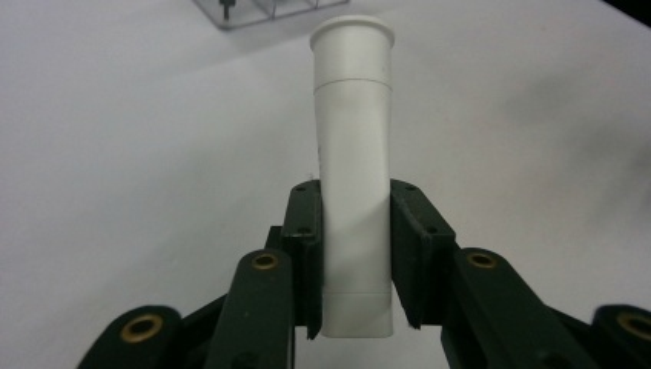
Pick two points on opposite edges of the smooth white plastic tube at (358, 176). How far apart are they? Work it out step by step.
True size ≈ 1.8 cm
Endpoints: (320, 176), (389, 176)
Size in the image = 389 − 320 = 69 px
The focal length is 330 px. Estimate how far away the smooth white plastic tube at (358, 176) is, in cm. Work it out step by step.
Distance from the camera = focal length × true size / size in the image = 330 × 1.8 / 69 = 8.6 cm
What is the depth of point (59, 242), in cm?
13.5
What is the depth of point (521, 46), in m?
0.31
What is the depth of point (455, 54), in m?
0.28
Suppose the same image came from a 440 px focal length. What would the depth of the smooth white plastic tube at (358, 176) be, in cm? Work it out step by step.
Distance from the camera = focal length × true size / size in the image = 440 × 1.8 / 69 = 11.5 cm
